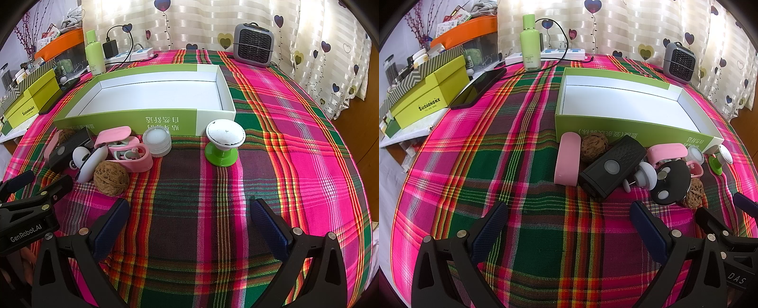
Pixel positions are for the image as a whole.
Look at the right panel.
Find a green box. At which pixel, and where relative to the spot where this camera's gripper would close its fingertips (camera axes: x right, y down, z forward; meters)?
(616, 123), offset (0.047, -0.071, 0.003)

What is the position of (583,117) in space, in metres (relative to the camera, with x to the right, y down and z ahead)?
(0.014, -0.041, 0.134)

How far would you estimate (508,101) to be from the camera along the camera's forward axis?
21.3cm

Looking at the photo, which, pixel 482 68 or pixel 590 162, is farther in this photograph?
pixel 482 68

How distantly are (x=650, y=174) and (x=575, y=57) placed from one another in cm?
40.6

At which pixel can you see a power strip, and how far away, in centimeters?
[545, 56], 34.8 centimeters

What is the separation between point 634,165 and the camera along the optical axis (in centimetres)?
11.1

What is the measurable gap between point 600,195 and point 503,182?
8.8 cm

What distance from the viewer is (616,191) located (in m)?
0.120

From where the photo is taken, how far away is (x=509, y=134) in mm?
163

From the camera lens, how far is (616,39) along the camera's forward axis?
0.392 meters

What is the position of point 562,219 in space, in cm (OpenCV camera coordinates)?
(-0.4, 4.4, 10.4)

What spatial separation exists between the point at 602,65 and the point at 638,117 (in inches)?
9.91

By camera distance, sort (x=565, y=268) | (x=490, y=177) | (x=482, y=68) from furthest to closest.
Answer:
(x=482, y=68)
(x=490, y=177)
(x=565, y=268)

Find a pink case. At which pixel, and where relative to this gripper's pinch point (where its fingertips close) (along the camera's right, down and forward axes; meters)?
(567, 159), offset (0.000, -0.036, -0.016)

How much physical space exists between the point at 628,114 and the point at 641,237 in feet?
0.525

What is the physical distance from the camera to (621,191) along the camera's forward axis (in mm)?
120

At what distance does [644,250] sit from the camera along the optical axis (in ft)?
0.287

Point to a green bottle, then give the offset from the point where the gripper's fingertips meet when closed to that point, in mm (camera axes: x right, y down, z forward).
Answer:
[531, 42], offset (-86, -306, 116)

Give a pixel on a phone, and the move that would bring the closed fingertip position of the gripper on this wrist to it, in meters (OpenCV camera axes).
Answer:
(478, 89), offset (-0.189, -0.187, 0.108)

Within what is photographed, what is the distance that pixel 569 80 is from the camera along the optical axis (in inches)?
9.18

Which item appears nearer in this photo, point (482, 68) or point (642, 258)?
point (642, 258)
